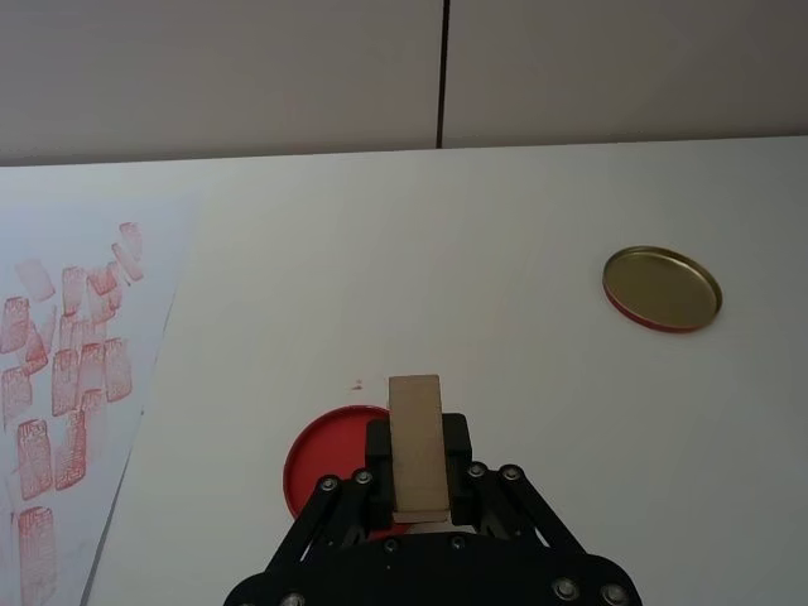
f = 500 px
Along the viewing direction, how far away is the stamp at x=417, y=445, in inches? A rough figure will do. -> Estimated at 6 in.
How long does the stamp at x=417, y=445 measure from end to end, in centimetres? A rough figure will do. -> Approximately 5 cm.
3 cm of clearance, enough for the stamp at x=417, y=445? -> Yes
